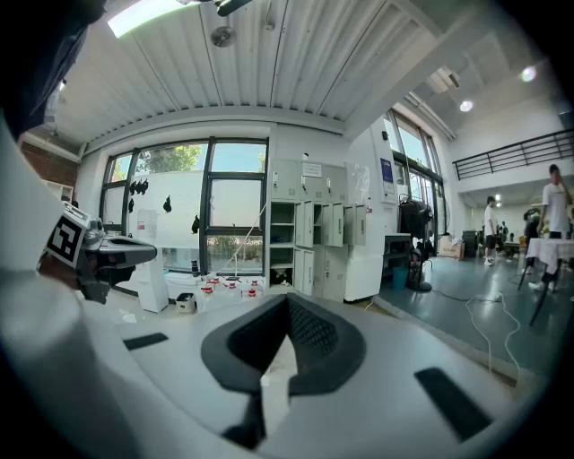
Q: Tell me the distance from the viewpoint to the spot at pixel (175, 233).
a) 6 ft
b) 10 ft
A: a
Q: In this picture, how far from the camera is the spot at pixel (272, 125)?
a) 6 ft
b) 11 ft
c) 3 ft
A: a
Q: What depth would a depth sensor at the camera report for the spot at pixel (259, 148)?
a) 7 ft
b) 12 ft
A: a
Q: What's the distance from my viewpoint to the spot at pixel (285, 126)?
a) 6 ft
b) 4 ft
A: a
